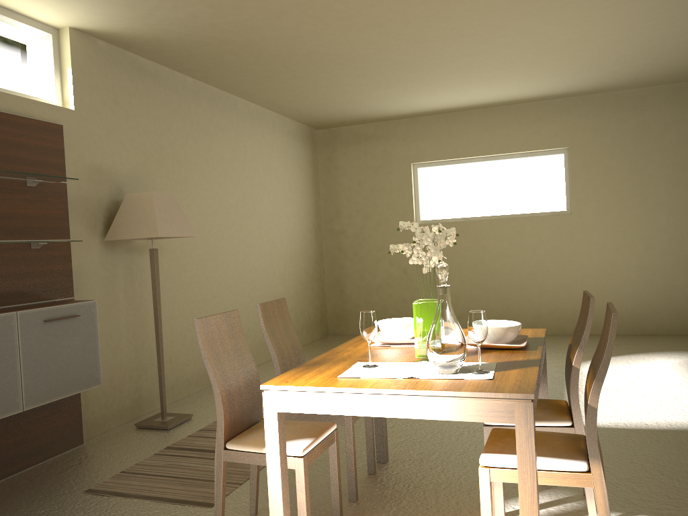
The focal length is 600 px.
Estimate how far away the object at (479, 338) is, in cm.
226.2
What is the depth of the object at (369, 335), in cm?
249.0
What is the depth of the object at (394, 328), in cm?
306.5
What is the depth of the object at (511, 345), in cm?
281.2
